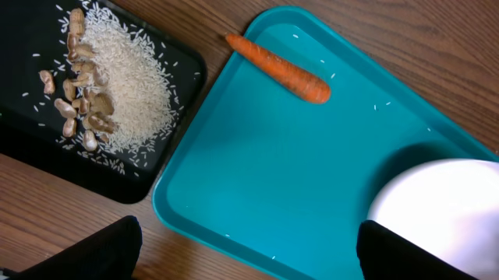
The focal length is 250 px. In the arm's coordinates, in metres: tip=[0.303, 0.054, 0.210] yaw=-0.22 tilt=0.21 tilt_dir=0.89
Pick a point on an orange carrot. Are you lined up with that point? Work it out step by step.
Orange carrot: at (306, 85)
Where the gripper would land: (232, 121)
Offset right in the image ~ 0.077 m
Offset up in the image ~ 0.044 m
Image right, in the arm's axes = (cos(yaw), sin(yaw)) = (cos(-0.22), sin(-0.22)) = (0.976, -0.218)
Image up, in the arm's axes = (-sin(yaw), cos(yaw)) = (0.218, 0.976)
Move = offset right * image right + offset up * image up = 0.077 * (0.976, -0.218) + 0.044 * (0.218, 0.976) = (0.085, 0.026) m
Goal = tip + move = (0.303, 0.054) + (0.085, 0.026) = (0.388, 0.080) m
Distance to move = sqrt(0.085**2 + 0.026**2) = 0.089 m
Lined up (within 0.02 m)? 0.089 >= 0.02, so no
